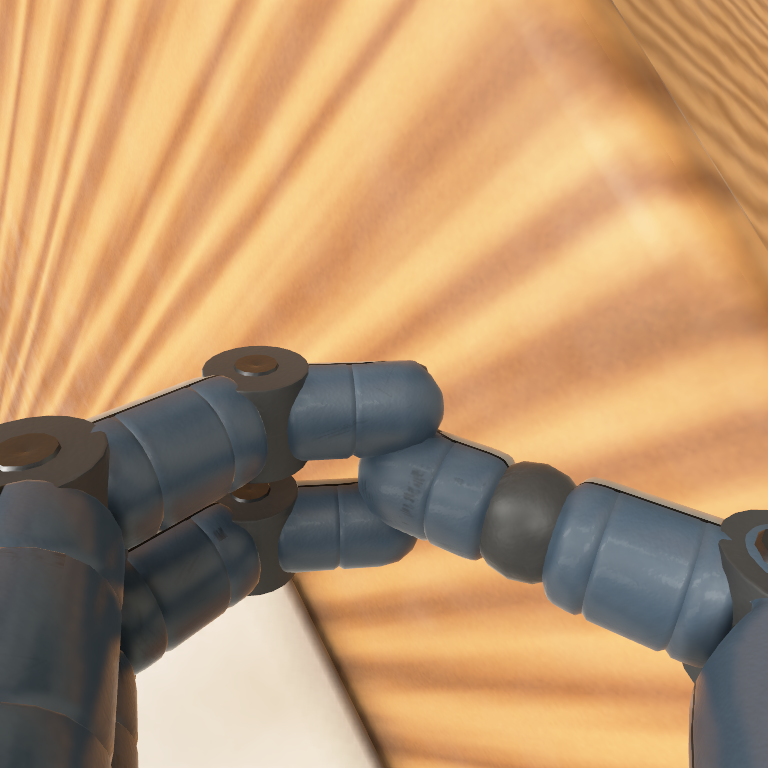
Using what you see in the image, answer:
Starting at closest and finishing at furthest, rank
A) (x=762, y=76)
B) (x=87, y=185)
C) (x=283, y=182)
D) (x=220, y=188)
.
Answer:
(x=283, y=182)
(x=220, y=188)
(x=762, y=76)
(x=87, y=185)

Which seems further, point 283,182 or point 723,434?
point 283,182

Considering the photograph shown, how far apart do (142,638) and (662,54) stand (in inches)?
14.78

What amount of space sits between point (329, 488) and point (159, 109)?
36.8cm

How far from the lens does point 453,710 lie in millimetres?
361

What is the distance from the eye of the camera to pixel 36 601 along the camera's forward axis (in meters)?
0.054

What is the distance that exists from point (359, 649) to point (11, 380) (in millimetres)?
743

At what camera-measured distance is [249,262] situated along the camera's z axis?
1.230ft

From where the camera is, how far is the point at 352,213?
11.77 inches

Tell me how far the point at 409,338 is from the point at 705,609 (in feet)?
0.740

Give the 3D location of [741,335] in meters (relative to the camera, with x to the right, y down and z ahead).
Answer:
(0.110, -0.015, 0.195)

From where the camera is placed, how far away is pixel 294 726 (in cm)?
41.0

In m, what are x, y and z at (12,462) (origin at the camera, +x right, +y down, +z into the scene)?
(-0.041, 0.009, 0.070)

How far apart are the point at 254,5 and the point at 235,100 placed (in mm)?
48

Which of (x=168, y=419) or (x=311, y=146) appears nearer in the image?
(x=168, y=419)

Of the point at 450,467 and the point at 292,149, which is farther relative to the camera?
the point at 292,149

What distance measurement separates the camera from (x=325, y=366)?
3.88 inches

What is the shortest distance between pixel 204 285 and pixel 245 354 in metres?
0.342

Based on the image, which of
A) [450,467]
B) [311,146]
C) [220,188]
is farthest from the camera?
[220,188]

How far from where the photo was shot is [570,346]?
0.774 feet

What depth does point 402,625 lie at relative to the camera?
14.67 inches

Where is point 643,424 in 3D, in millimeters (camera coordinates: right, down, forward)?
(91, 14, 224)

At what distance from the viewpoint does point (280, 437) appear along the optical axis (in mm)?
95
